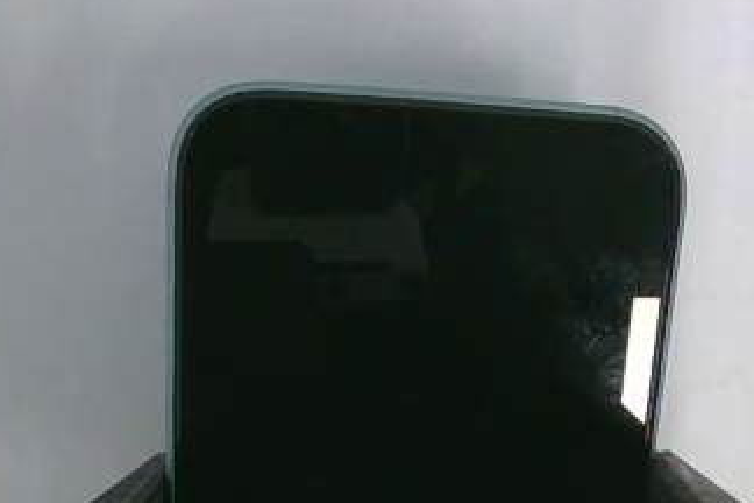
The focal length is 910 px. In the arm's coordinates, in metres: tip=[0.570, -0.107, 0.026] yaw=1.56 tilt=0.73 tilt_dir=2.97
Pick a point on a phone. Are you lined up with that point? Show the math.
Phone: at (422, 285)
Where the gripper would land if lowered straight down: (415, 471)
Offset right in the image ≈ 0.000 m
Offset up in the image ≈ 0.032 m
Image right, in the arm's axes = (cos(yaw), sin(yaw)) = (cos(1.56), sin(1.56)) = (0.011, 1.000)
Image up, in the arm's axes = (-sin(yaw), cos(yaw)) = (-1.000, 0.011)
Move = offset right × image right + offset up × image up = 0.000 × (0.011, 1.000) + 0.032 × (-1.000, 0.011) = (-0.032, 0.000) m
New position = tip + move = (0.570, -0.107) + (-0.032, 0.000) = (0.538, -0.107) m
Length of the move = √((-0.032)² + 0.000²) = 0.032 m
Lined up (within 0.02 m)? 0.032 ≥ 0.02, so no
